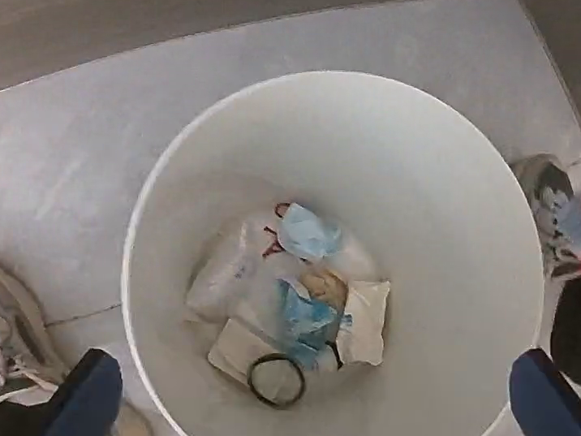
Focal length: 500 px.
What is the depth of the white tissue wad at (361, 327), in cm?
48.8
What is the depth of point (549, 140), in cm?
62.4
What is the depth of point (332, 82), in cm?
28.1
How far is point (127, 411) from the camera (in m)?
0.441
